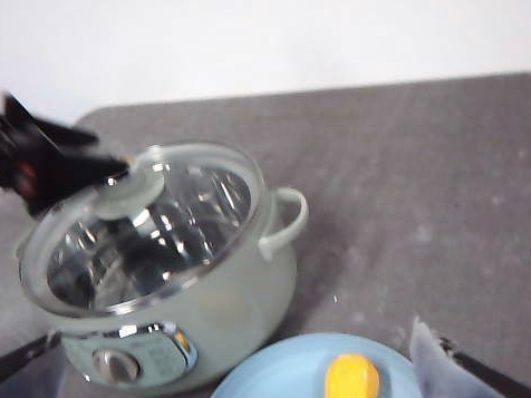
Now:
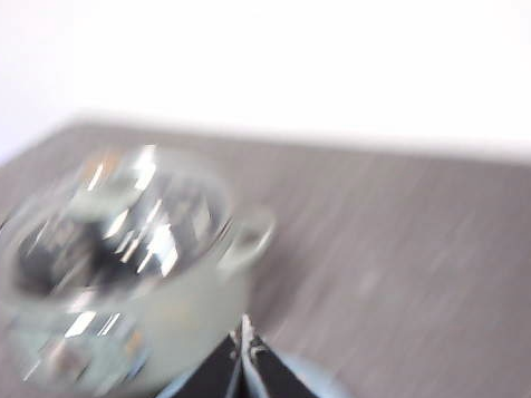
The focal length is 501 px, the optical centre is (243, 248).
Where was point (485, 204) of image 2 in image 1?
out of view
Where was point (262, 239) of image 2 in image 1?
[299, 211]
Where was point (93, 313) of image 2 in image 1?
[134, 319]
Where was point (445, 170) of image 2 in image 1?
[493, 89]
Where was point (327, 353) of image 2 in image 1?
[391, 318]
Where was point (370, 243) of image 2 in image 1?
[421, 187]
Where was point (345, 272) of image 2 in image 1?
[397, 224]
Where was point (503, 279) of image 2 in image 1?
out of view
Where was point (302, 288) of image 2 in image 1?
[353, 249]
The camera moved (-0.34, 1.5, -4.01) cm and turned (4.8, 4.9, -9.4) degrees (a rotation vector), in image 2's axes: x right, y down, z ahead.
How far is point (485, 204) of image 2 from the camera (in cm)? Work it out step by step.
Same point in image 1: out of view, so can't triangulate
Depth by eye ≈ 66.0 cm
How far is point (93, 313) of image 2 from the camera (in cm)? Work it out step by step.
Same point in image 1: (134, 319)
Lens distortion: small
Without the rotation = (134, 319) rotated by (-4.8, -4.9, 9.4) degrees = (72, 341)
Parallax in y = 341 − 313 = 28 px
Pixels from centre = 341 − 248 = 93 px
Depth = (focal length × move down − pixels from centre × move ahead) / parallax = (501 × 1.5 − 93 × (-4.01)) / 28 = (751.5 − (-372.93)) / 28 = 1124.43 / 28 = 40.2 cm
